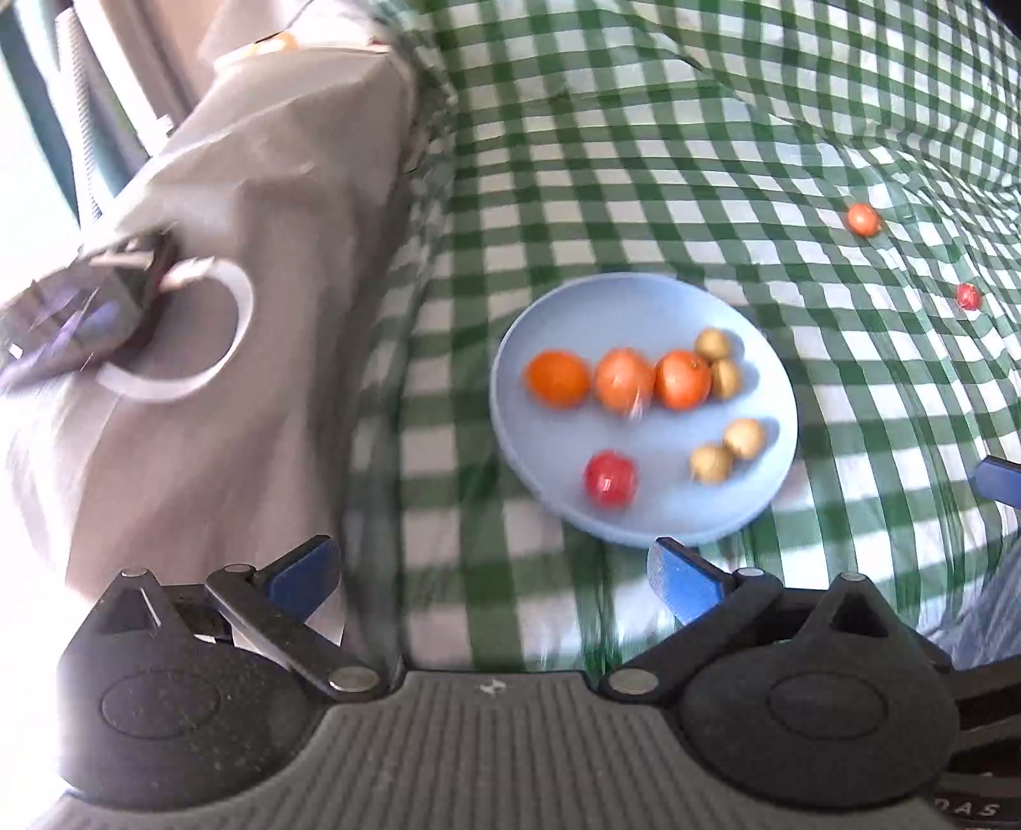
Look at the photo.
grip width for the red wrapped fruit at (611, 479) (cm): 3
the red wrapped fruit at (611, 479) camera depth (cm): 25
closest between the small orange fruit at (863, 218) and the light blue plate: light blue plate
